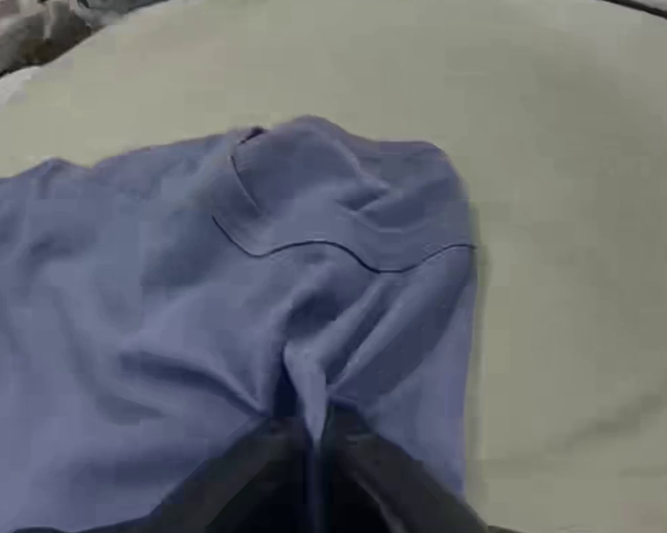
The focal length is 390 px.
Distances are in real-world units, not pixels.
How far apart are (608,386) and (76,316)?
9.45 inches

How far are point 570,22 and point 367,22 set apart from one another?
31.0 centimetres

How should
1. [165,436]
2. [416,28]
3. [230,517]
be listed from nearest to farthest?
[230,517], [165,436], [416,28]

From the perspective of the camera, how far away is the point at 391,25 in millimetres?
410

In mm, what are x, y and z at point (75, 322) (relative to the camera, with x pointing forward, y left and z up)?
(160, 124, -29)

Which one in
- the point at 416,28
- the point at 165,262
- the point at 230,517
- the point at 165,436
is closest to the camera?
the point at 230,517

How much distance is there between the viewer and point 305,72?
1.094ft

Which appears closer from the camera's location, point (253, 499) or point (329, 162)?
point (253, 499)

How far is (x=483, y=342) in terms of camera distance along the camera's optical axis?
5.86 inches

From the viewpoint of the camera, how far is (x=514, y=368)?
5.53 inches

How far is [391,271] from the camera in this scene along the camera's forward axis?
6.26 inches

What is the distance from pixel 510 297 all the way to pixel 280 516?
12.8 cm

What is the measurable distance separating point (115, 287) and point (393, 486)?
0.513ft

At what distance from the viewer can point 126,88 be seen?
391 mm

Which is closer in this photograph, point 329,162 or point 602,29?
point 329,162

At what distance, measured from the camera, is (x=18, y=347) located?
0.504 feet

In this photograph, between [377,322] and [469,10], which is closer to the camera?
[377,322]

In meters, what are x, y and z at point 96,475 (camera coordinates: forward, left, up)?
(0.117, 0.089, -0.082)

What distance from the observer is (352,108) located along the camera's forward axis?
0.901 ft

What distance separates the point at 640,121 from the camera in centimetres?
23.5

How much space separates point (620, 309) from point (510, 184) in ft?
0.299

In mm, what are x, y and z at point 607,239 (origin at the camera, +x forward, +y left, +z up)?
(170, -143, 12)

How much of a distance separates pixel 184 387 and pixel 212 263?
5.9 centimetres
